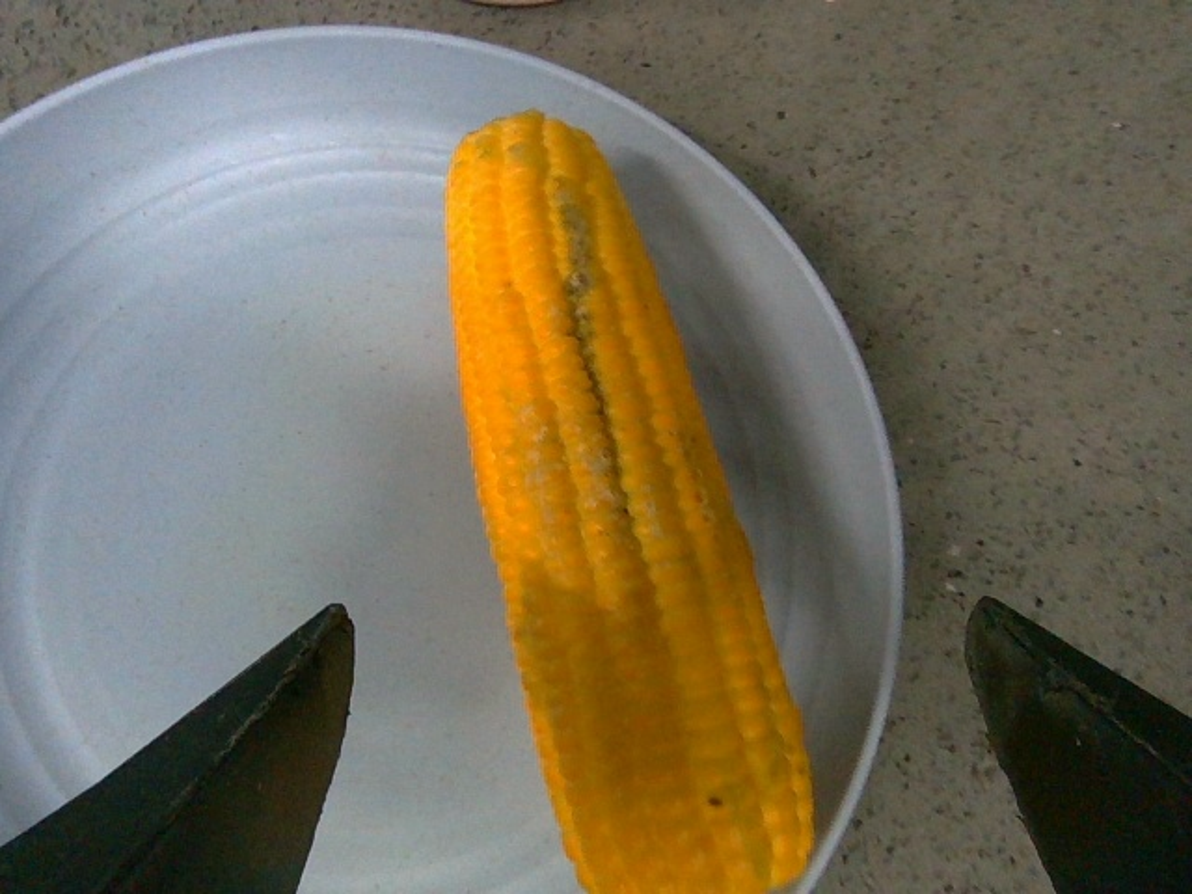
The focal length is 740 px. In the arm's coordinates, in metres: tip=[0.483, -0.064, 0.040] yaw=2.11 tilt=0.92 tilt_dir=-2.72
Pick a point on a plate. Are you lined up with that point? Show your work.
Plate: pixel (233, 446)
Spot straight below the gripper: (618, 646)
Offset right in the picture ≈ -0.080 m
Offset up in the picture ≈ 0.047 m
Picture right, in the arm's axes = (cos(yaw), sin(yaw)) = (cos(2.11), sin(2.11)) = (-0.513, 0.858)
Picture up, in the arm's axes = (-sin(yaw), cos(yaw)) = (-0.858, -0.513)
Move = offset right * picture right + offset up * picture up = -0.080 * (-0.513, 0.858) + 0.047 * (-0.858, -0.513) = (0.001, -0.093) m
New position = tip + move = (0.483, -0.064) + (0.001, -0.093) = (0.484, -0.157) m
Length of the move = sqrt(0.001^2 + (-0.093)^2) = 0.093 m
Lined up (within 0.02 m)? 0.093 >= 0.02, so no
